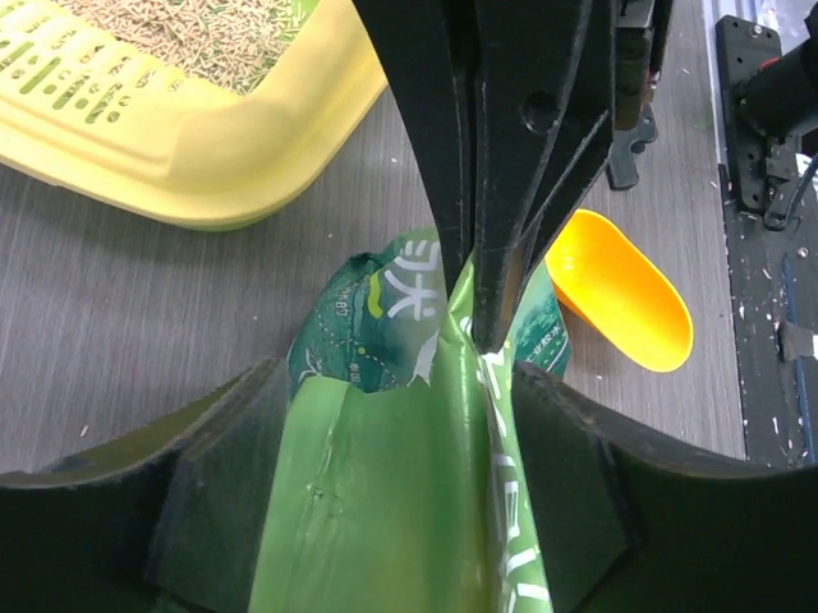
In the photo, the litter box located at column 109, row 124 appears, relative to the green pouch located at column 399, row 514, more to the left.
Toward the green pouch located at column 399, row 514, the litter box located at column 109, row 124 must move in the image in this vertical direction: down.
